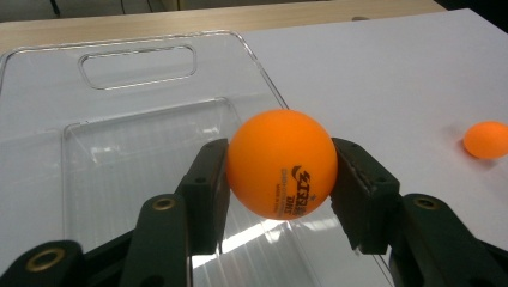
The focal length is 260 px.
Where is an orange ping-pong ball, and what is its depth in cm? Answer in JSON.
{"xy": [282, 163], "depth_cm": 7.0}
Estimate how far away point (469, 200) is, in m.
0.250
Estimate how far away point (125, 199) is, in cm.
19.9
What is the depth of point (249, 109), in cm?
27.1
